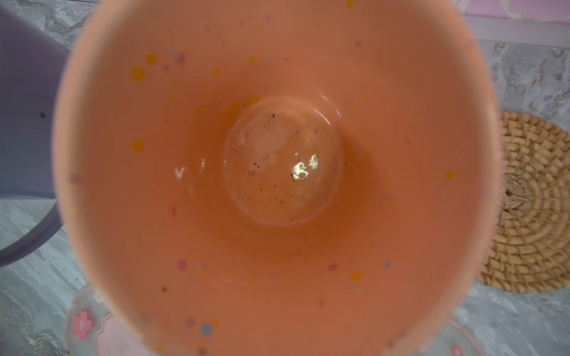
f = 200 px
pixel column 511, row 321 depth value (mm): 122
pixel column 514, row 259 distance from viewpoint (mm): 121
range pixel column 468, row 307 to pixel column 511, row 321 (mm): 24
direct distance pixel column 500, row 213–pixel column 524, row 93 (mm): 85
distance to pixel column 56, row 28 minus distance to pixel column 500, row 213 (mm): 74
camera-nearest of pixel column 59, row 236 and pixel column 468, row 307: pixel column 468, row 307
lens-to-pixel column 524, row 93 distance (mm): 141
